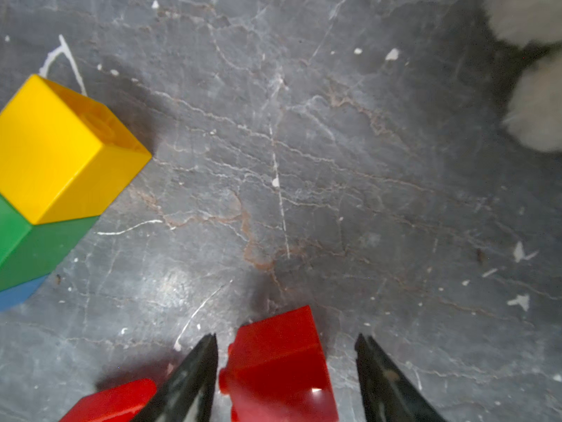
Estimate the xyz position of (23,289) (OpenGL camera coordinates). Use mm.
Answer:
(-119, -34, -114)

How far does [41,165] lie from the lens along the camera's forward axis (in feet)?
0.280

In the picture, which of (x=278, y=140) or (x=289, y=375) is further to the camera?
(x=278, y=140)

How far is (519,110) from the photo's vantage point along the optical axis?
0.095m

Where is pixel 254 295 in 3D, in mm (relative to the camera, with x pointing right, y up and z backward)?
(-13, -40, -120)

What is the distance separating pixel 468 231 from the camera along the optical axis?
11.3 centimetres

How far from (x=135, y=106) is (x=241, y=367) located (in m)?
0.117

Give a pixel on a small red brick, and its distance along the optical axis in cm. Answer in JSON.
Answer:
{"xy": [275, 361], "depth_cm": 9.2}

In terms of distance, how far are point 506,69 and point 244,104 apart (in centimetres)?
12.3

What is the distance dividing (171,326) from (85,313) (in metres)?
0.044

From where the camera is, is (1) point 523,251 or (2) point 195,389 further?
(1) point 523,251

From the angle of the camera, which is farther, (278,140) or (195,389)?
(278,140)

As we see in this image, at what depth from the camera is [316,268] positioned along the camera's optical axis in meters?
0.118

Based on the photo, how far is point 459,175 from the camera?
11.1cm

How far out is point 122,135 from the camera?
0.102 m

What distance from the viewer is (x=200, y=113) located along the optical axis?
113 millimetres

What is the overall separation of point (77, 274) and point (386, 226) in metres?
0.156

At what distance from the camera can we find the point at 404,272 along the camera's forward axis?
4.58 inches
